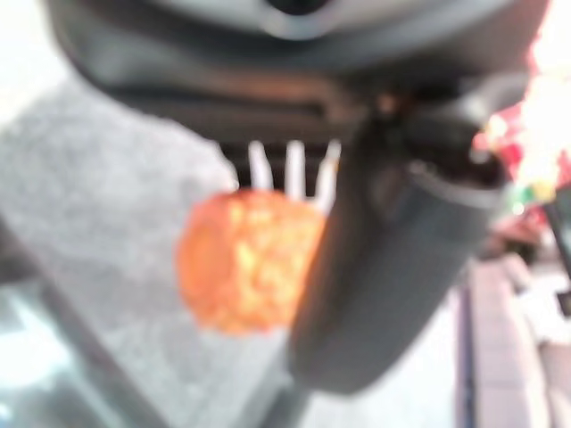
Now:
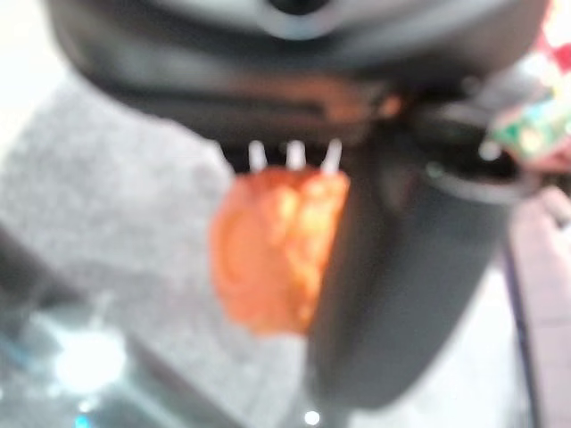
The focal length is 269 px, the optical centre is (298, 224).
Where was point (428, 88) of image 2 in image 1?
on the gripper
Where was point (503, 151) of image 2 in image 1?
on the gripper
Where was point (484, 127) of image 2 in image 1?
on the gripper
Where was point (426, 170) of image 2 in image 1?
on the gripper
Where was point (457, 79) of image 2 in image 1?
on the gripper
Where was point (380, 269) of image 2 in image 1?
on the gripper
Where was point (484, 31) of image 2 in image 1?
on the gripper
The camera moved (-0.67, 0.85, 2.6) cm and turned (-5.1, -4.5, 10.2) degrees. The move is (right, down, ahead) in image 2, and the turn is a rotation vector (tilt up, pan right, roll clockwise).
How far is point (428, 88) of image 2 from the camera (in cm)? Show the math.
In image 1: it moves with the camera, so can't triangulate
Estimated depth: about 5.2 cm
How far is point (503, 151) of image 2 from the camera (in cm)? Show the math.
In image 1: it moves with the camera, so can't triangulate
Estimated depth: about 5.4 cm
